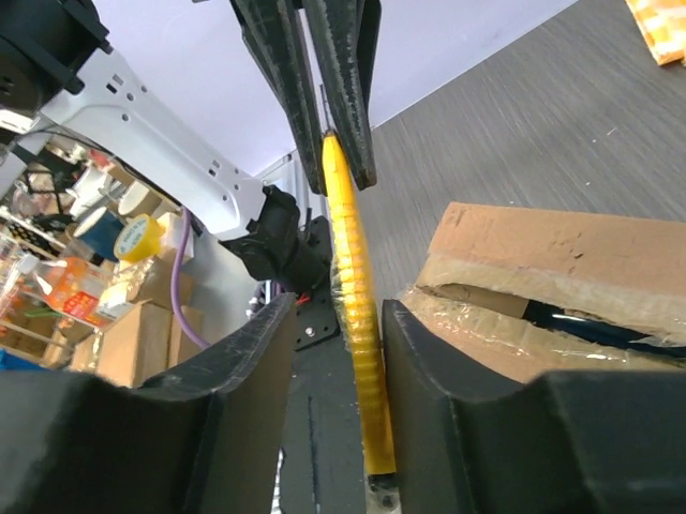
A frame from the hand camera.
depth from camera for the surface at [235, 405]
Answer in metres.
=> 0.070 m
How far does the surface at [307, 67] sit from the surface at [420, 81], in metres?
=> 0.615 m
Let me know the depth of the surface at [307, 67]. Answer in metres.
=> 0.125 m
How far back from the lens is the surface at [212, 226], in metres?
=> 0.433 m
I'd like the distance from the camera to the surface at [391, 78]. Answer in metres.
=> 0.682 m
Next: the surface at [1, 336] or the surface at [581, 186], which is closer to the camera?
=> the surface at [581, 186]
How far off is the surface at [212, 226] from the surface at [235, 405], in metres?
=> 0.386 m
